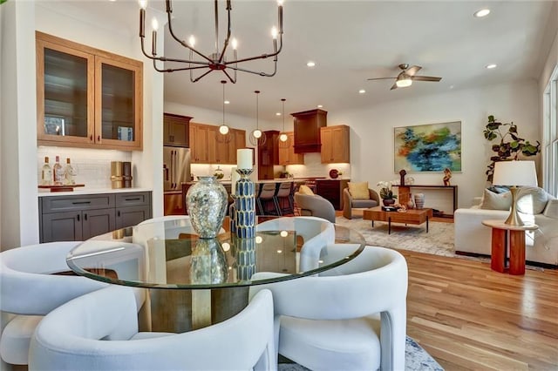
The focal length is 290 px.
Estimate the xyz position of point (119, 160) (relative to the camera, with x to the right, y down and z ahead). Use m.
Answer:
(-1.98, -0.31, 3.60)

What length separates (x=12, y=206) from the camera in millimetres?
2355

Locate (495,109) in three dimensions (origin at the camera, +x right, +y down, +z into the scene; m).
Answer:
(4.72, -1.66, 6.34)

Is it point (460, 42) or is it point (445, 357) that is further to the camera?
point (460, 42)

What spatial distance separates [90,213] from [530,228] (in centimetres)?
443

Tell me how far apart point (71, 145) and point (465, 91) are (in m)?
7.54

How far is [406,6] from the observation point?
3.22 m

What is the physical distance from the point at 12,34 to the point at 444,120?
7.60 meters

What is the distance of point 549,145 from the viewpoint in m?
5.05

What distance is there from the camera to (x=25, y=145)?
7.74 feet

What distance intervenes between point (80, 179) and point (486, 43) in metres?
5.68

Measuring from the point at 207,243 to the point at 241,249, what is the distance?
24cm

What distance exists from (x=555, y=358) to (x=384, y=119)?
681 centimetres

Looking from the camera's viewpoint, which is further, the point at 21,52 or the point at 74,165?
the point at 74,165

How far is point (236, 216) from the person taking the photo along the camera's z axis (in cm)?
177

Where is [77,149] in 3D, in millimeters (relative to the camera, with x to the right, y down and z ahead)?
(-2271, -407, 3273)

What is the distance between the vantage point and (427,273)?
310 cm

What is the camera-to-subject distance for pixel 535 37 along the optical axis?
399 cm

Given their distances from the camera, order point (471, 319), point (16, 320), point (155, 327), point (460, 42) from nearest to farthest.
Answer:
point (16, 320)
point (155, 327)
point (471, 319)
point (460, 42)

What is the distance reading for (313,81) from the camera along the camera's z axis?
5.84 meters

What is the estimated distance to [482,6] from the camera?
3.27 metres

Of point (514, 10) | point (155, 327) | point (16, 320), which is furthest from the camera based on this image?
point (514, 10)

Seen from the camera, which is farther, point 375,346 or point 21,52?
point 21,52
